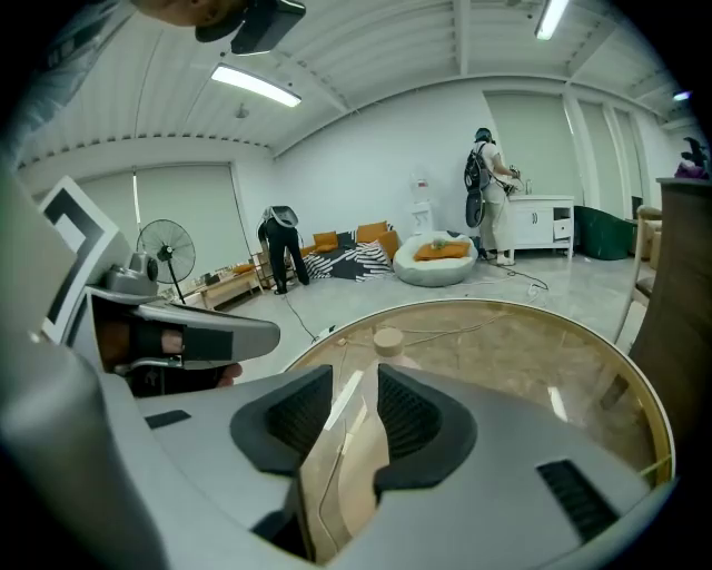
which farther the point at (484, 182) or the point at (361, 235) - The point at (361, 235)
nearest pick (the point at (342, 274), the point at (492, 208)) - The point at (492, 208)
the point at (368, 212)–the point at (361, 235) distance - 1.3 ft
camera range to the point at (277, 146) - 9.0 ft
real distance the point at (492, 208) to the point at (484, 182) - 1.0 ft
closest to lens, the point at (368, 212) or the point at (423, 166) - The point at (423, 166)
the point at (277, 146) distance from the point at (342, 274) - 10.0 ft
